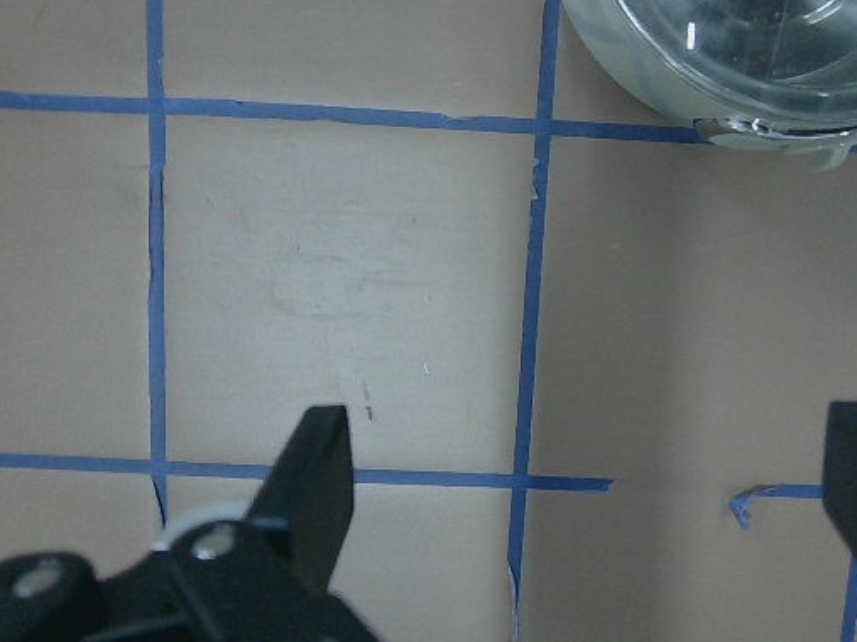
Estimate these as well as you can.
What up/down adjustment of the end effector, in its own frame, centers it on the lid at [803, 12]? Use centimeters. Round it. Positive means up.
10
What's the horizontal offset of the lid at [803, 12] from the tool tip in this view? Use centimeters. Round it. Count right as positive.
14
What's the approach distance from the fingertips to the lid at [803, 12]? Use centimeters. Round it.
31
